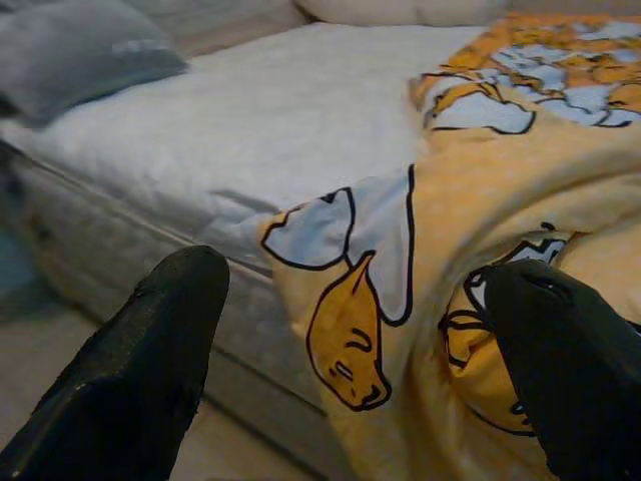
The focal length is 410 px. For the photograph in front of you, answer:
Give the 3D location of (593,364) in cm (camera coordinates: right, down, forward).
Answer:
(4.3, 1.9, 6.5)

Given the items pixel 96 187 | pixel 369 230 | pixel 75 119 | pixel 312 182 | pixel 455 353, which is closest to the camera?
pixel 455 353

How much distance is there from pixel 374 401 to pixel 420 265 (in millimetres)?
139

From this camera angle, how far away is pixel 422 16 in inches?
52.20

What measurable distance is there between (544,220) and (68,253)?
37.35 inches

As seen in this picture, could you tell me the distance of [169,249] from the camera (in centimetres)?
62.7

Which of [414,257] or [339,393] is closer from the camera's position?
[414,257]

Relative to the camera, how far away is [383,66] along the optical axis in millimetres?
942

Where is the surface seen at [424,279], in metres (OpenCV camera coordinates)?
(0.085, 0.031, 0.351)

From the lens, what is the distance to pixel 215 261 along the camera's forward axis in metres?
0.096

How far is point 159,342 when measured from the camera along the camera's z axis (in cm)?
6.5

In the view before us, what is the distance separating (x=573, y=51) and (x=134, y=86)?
1000mm

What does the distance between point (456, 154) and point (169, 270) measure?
37.5cm

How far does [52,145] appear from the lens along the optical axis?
792mm

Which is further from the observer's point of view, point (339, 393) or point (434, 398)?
point (339, 393)

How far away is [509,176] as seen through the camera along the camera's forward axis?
0.356 meters

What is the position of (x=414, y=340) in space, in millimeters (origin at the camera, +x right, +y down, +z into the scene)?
(78, 84, 356)

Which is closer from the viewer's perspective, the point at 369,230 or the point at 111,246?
the point at 369,230

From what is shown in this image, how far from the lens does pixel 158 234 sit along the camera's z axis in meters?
0.628

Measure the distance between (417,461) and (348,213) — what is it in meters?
0.264

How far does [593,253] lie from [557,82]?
514 mm

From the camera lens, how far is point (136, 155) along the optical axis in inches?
26.43

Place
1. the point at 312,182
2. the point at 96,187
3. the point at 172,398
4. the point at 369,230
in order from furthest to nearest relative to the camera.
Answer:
the point at 96,187
the point at 312,182
the point at 369,230
the point at 172,398
